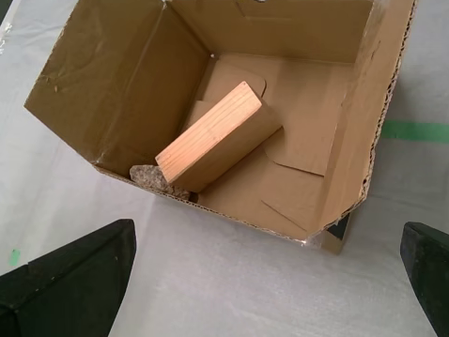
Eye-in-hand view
**Question:** Report the longest visible dimension of the wooden block located at (x=240, y=121). Round it. Say it as you would aloud.
**Answer:** twelve centimetres

